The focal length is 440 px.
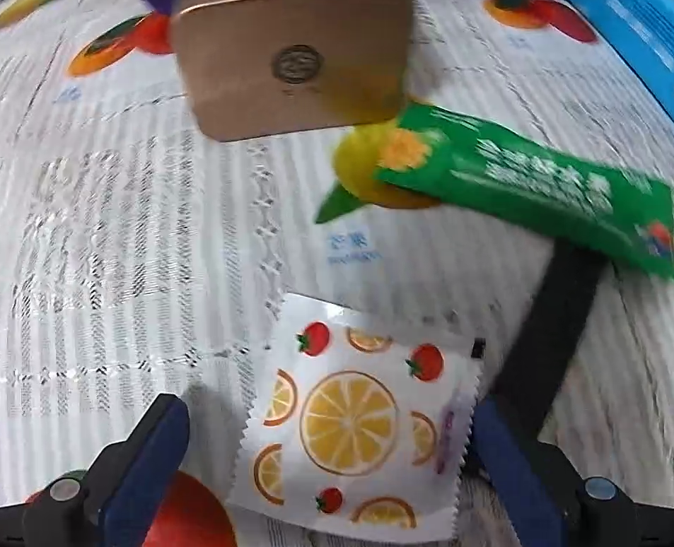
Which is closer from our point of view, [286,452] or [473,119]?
[286,452]

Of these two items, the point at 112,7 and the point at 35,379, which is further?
the point at 112,7

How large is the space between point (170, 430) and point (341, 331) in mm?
57

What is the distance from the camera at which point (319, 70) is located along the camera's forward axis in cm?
14.0

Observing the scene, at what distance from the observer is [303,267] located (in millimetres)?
137

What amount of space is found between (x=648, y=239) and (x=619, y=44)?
0.167 meters

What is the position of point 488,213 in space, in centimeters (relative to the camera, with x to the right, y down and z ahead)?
(5.4, -2.2, 14.8)

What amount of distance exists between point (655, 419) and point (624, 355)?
0.027 metres

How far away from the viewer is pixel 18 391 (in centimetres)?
11.4

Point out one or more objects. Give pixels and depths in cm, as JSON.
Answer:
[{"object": "dark green snack packet", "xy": [530, 190], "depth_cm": 14.6}, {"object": "black strip", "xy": [559, 331], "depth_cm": 12.8}, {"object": "brown tissue box", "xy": [288, 50], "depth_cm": 13.1}, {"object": "fruit-print tablecloth", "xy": [91, 234], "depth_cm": 14.1}]

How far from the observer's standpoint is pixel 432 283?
136 mm

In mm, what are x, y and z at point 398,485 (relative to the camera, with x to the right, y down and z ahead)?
(17, 58, 109)

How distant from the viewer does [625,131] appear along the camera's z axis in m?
0.176

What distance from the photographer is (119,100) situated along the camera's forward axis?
0.175 meters

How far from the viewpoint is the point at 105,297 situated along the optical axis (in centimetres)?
13.1

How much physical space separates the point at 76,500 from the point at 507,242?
0.146 m

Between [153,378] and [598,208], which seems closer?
[153,378]

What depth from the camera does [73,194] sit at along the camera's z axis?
150mm
